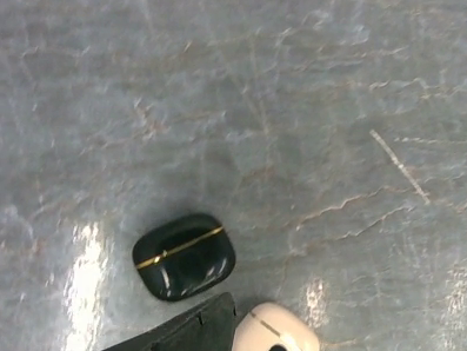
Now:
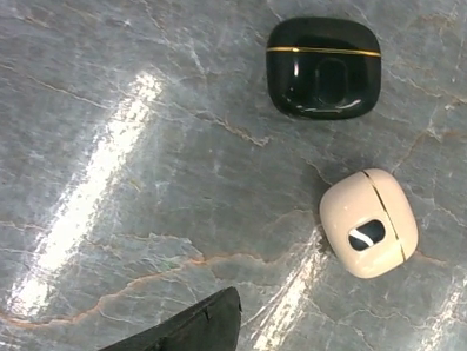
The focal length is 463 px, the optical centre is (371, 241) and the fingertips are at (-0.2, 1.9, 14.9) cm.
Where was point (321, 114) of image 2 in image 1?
[197, 292]
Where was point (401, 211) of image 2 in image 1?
[294, 326]
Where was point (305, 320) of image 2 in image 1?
out of view
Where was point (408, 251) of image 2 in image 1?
out of view
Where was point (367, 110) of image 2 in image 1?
[232, 267]
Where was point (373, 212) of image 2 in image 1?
[269, 340]
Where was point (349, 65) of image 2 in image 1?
[200, 250]
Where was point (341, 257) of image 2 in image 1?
out of view
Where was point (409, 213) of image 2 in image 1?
[301, 324]
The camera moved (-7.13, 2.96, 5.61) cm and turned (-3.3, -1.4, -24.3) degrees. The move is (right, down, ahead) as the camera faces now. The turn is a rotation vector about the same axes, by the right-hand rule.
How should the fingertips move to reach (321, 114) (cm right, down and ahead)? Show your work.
In image 1: (197, 292)
Lens distortion: small
With the camera's turn undone = (197, 292) rotated by (3.3, 1.4, 24.3) degrees = (210, 193)
Disparity in x = 210 - 321 = -111 px
Pixels from centre = 210 - 371 = -161 px
Depth = (focal length * move right - pixels from centre * move ahead) / disparity = (463 * (-7.13) - (-161) * 5.61) / (-111) = (-3301.19 - (-903.21)) / (-111) = -2397.98 / (-111) = 21.6 cm
Right of the camera = (x - centre x) * depth / focal length = (321 - 371) * 21.6 / 463 = -2.3 cm
Down from the camera = (y - centre y) * depth / focal length = (114 - 241) * 21.6 / 463 = -5.9 cm
Offset = (right, down, depth) - fingertips = (-2.3, -5.9, 21.6) - (-0.2, 1.9, 14.9) = (-2.1, -7.8, 6.7) cm
Between the fingers? no
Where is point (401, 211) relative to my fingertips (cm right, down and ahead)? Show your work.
In image 1: (294, 326)
Lens distortion: small
With the camera's turn undone = (294, 326) rotated by (3.3, 1.4, 24.3) degrees = (283, 263)
Disparity in x = 283 - 401 = -118 px
Pixels from centre = 283 - 371 = -88 px
Depth = (focal length * move right - pixels from centre * move ahead) / disparity = (463 * (-7.13) - (-88) * 5.61) / (-118) = (-3301.19 - (-493.68)) / (-118) = -2807.51 / (-118) = 23.8 cm
Right of the camera = (x - centre x) * depth / focal length = (401 - 371) * 23.8 / 463 = 1.5 cm
Down from the camera = (y - centre y) * depth / focal length = (211 - 241) * 23.8 / 463 = -1.5 cm
Offset = (right, down, depth) - fingertips = (1.5, -1.5, 23.8) - (-0.2, 1.9, 14.9) = (1.7, -3.4, 8.9) cm
Between the fingers? no
